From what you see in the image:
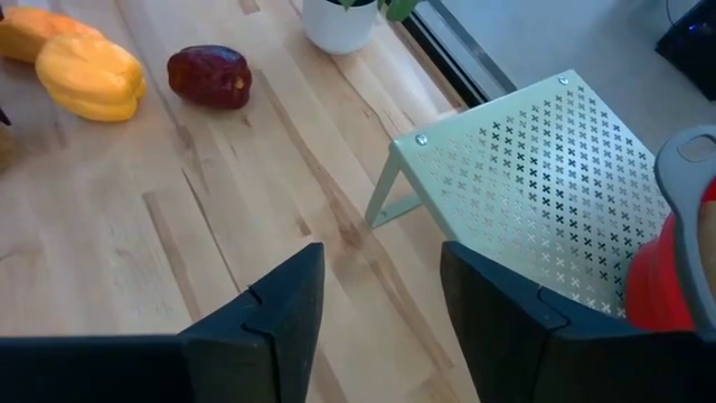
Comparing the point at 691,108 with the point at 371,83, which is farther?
the point at 691,108

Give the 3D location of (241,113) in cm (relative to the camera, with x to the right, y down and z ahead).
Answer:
(-13.2, -9.7, 41.7)

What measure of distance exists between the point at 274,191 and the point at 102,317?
0.185m

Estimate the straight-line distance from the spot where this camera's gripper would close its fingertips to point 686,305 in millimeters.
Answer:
162

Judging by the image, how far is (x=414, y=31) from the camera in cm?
52.7

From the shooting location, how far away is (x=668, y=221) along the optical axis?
21.2 centimetres

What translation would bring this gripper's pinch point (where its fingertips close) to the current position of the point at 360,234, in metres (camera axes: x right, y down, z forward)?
(-0.006, 0.019, 0.272)

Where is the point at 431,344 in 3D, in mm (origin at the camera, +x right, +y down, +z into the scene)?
(71, 138, 344)

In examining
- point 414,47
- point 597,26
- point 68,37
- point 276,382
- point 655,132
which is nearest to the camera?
point 276,382

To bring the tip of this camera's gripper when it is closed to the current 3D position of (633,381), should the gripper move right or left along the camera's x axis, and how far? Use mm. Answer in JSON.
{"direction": "right", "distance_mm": 22}

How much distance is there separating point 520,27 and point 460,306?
7.783ft

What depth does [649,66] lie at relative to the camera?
211.1 cm

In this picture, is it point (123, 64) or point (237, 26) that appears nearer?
point (123, 64)

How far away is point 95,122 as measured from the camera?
0.378 metres

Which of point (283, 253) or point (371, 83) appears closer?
point (283, 253)

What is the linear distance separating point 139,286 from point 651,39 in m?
2.973

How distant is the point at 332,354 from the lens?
1.065ft

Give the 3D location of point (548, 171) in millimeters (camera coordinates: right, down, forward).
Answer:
(152, -21, 286)

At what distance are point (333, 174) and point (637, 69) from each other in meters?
2.446

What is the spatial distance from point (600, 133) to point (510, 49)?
1896mm

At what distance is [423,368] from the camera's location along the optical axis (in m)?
0.333

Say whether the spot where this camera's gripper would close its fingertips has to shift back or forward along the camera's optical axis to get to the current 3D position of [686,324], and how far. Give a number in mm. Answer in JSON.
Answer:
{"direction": "forward", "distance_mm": 73}

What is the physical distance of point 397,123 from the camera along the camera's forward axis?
45.4cm

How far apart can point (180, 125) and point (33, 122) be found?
5.50 inches

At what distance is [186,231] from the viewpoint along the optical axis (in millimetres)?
348

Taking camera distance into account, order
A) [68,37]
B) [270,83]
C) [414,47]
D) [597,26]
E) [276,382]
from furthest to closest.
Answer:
[597,26], [414,47], [270,83], [68,37], [276,382]

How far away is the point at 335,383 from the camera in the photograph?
12.39 inches
